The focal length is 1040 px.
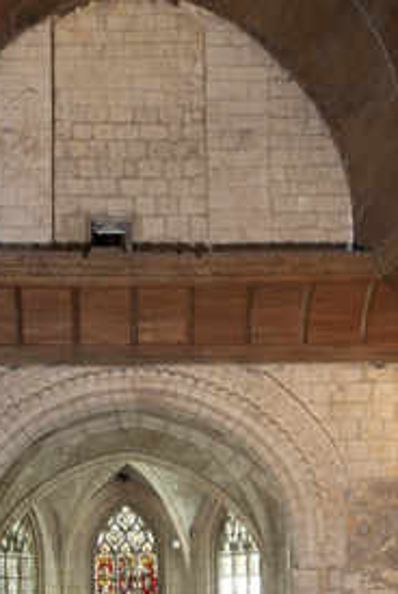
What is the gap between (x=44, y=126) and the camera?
10633 millimetres

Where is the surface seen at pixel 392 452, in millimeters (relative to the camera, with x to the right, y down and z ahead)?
(1877, 1516, 10193)

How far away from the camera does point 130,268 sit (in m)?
9.50

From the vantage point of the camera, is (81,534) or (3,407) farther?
(81,534)

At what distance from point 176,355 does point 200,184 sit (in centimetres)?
179

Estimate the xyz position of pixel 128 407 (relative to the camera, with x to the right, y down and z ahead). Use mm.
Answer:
(-722, 1132, 10630)

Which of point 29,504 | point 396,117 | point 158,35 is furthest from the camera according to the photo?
point 29,504

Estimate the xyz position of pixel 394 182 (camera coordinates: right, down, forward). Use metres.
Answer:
(1.77, -1.03, 9.59)

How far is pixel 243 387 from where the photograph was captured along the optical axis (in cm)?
1031

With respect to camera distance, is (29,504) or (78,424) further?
(29,504)

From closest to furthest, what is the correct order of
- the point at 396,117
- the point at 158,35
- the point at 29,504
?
the point at 396,117, the point at 158,35, the point at 29,504

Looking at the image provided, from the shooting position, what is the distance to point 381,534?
10.0 metres

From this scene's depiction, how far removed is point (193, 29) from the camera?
36.0ft

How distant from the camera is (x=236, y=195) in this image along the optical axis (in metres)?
10.7

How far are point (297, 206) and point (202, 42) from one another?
1988 mm

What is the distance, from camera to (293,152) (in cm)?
1086

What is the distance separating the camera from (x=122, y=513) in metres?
19.8

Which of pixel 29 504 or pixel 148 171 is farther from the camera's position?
pixel 29 504

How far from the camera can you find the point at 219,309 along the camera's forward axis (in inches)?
394

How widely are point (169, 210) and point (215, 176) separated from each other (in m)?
0.59

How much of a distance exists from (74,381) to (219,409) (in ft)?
4.81

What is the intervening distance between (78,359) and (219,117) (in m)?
2.91

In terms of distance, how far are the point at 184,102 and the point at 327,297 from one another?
260cm
